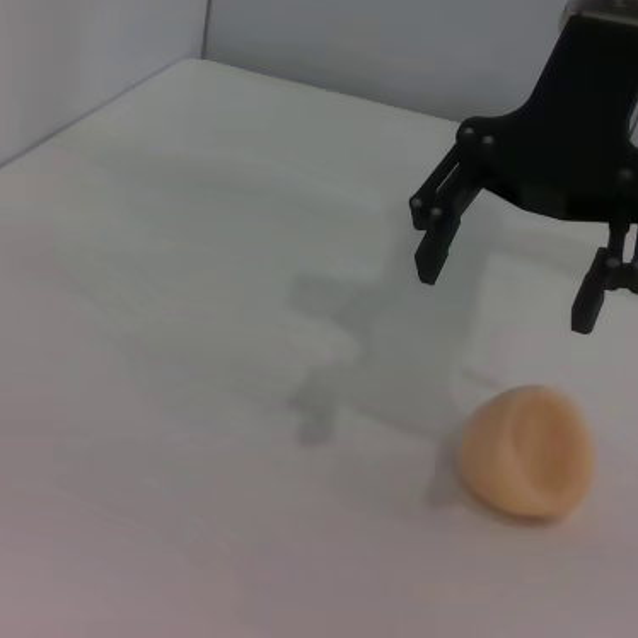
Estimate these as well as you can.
the pastry camera distance - 44.5 cm.
estimated width of the pastry - 5.7 cm.
